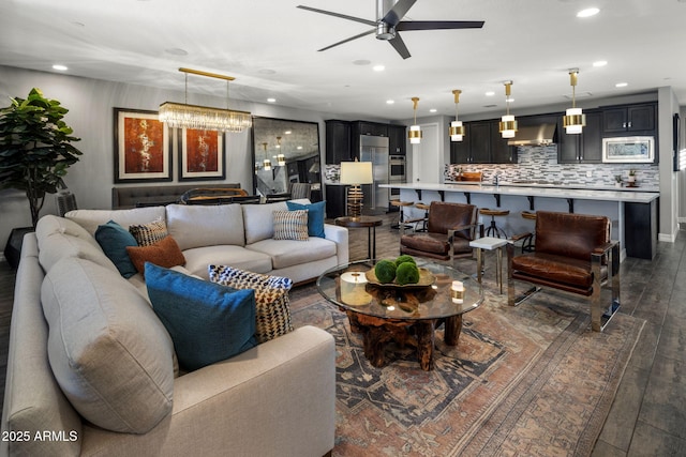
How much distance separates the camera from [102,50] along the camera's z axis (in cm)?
418

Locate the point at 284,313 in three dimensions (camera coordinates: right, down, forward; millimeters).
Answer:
(-242, 351, 1565)

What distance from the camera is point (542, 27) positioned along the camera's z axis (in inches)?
140

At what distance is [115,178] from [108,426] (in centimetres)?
586

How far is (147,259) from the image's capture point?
2949mm

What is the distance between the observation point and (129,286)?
1.51 metres

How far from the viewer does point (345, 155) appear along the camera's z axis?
30.4ft

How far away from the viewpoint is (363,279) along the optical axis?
2.85 m

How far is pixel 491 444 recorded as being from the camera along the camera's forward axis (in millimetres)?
1740

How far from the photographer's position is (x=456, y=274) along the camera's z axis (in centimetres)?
301

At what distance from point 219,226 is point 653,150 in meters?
7.37

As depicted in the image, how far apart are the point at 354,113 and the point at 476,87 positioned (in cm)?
351

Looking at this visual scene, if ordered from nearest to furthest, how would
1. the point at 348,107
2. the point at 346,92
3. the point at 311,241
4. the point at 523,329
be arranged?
1. the point at 523,329
2. the point at 311,241
3. the point at 346,92
4. the point at 348,107

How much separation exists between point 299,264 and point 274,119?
4785 mm

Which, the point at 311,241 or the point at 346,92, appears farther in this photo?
the point at 346,92

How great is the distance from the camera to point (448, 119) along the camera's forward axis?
980 cm

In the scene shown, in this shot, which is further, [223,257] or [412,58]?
[412,58]

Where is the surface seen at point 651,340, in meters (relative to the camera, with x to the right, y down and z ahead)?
(2.21, 0.81, 2.71)

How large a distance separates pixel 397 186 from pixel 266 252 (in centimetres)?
398

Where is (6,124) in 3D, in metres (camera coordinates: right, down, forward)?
(-3.92, -1.21, 4.41)

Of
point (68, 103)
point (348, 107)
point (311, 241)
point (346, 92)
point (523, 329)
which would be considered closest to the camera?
point (523, 329)

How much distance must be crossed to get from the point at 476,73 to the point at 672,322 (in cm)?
378

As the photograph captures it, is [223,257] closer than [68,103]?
Yes
